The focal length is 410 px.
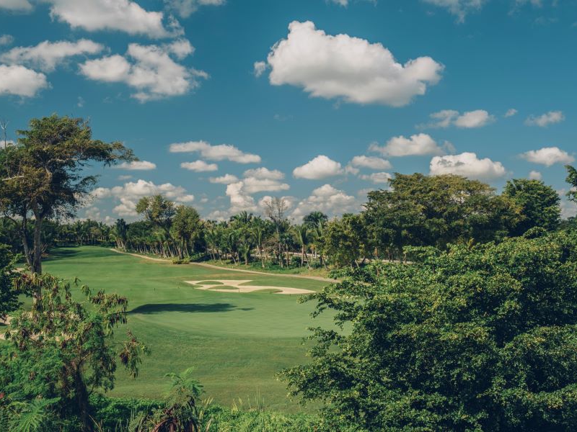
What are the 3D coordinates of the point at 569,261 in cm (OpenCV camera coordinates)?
(1016, 163, 1474)

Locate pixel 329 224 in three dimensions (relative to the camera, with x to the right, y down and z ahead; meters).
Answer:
(7.04, 1.42, 69.73)

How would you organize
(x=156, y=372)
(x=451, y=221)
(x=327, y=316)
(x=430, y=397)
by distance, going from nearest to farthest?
(x=430, y=397) → (x=156, y=372) → (x=327, y=316) → (x=451, y=221)

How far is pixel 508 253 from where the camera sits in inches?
543

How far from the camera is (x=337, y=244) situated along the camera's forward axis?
65.4 metres

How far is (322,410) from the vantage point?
13531 millimetres

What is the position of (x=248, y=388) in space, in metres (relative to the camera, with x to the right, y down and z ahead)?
(-1.90, 8.24, 19.80)

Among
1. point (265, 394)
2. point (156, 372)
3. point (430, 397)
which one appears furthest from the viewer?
point (156, 372)

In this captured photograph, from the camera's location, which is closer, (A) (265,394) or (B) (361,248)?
(A) (265,394)

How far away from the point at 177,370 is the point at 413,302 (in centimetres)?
1530

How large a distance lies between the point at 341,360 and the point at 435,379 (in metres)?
3.03

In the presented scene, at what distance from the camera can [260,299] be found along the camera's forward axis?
50997 millimetres

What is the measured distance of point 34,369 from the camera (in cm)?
1234

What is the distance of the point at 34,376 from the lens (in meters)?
12.6

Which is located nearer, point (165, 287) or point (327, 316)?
point (327, 316)

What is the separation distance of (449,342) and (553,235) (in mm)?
12362

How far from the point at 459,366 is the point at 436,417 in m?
1.53

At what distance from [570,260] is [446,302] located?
6.80m

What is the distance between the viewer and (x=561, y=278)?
1303cm

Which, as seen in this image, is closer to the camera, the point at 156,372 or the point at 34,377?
the point at 34,377

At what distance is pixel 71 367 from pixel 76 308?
213cm

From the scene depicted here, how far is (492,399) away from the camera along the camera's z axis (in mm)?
11176

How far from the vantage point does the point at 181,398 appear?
12427 mm
